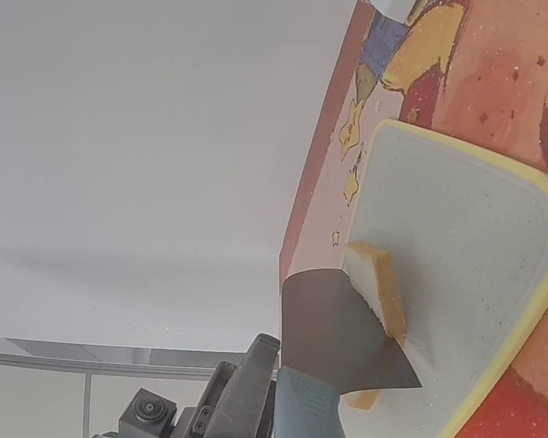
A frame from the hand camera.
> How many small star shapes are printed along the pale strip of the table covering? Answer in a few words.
Three stars
> What distance separates the blade located at (341,336) from the bread located at (381,288)? Reply in plain English.
Roughly 4.0 centimetres in a straight line.
> What's the z-distance of pixel (316,242) from the camera? Reply in plain English.
Somewhere near 42.1 centimetres.
> How far away from the viewer does the bread located at (381,288) sit? Reply in plain English.
Approximately 17.1 centimetres.
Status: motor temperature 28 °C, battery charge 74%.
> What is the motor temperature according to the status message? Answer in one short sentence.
The motor temperature is 28 °C.
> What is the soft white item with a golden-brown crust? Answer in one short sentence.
It is a piece of bread.
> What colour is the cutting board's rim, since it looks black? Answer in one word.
Yellow
